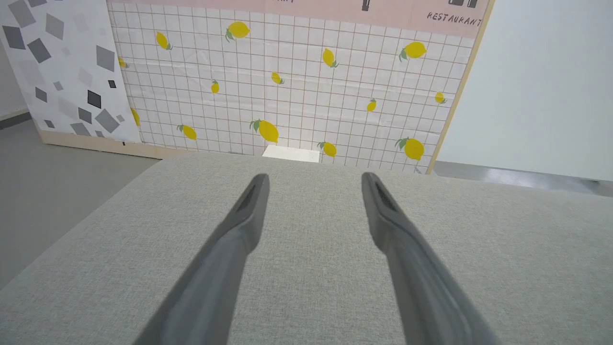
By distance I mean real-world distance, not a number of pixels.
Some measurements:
[request] Report the point-to-point distance between the point at (137, 188) and the point at (306, 276).
[reply] About 297 millimeters.
[request] Work out how far the point at (306, 276) is from the camera's viewpoint.
[reply] About 231 millimeters.
[request] In this image, which is closer: the point at (153, 188) or the point at (163, 219)?
[reply] The point at (163, 219).
